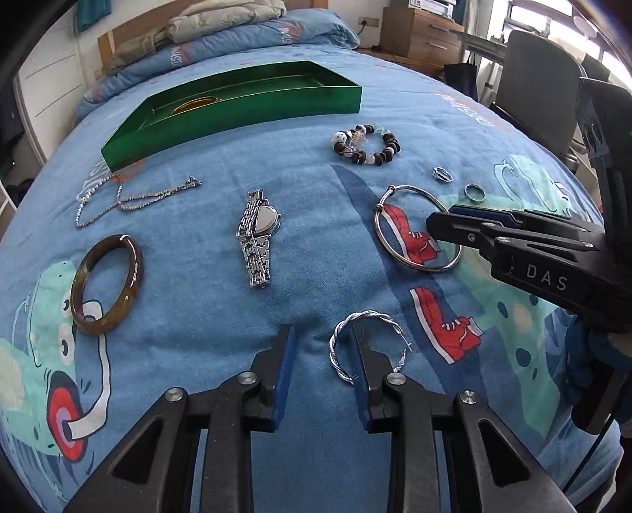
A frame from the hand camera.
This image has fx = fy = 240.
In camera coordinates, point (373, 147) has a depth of 19.1 cm.
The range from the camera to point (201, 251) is 13.5 cm.
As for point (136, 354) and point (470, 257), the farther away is point (470, 257).
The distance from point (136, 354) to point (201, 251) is 7.5 cm.
